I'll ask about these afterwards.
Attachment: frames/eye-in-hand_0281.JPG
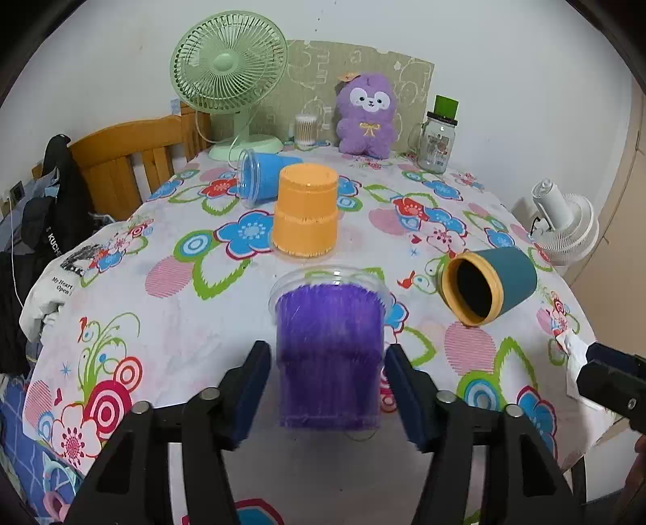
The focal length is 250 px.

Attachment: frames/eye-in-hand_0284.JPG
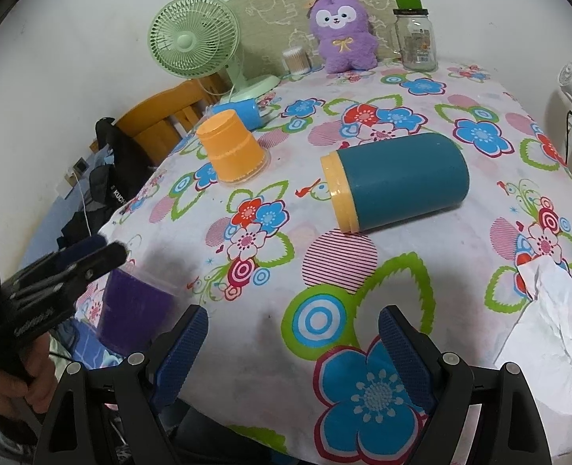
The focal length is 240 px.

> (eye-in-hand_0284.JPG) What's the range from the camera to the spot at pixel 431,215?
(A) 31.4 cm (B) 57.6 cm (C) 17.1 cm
C
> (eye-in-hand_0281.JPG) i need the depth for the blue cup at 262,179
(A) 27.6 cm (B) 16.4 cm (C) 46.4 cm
A
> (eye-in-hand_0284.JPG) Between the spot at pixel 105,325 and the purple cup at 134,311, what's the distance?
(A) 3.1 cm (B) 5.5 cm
A
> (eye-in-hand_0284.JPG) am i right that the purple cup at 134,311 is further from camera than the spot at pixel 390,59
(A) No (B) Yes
A
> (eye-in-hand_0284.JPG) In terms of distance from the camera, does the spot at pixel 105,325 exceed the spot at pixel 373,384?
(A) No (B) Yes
B
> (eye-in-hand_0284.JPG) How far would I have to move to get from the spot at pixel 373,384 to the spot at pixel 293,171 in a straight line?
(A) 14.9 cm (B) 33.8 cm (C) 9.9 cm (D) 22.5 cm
D
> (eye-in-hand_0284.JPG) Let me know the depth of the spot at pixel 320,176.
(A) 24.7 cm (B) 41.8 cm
A
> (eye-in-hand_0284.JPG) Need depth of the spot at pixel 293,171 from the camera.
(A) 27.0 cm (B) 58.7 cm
A
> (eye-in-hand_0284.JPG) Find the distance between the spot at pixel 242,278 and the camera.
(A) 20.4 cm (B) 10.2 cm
A
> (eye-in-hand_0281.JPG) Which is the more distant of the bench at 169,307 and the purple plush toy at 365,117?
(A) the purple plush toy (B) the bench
A
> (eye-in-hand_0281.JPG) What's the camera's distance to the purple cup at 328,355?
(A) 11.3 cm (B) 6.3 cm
A
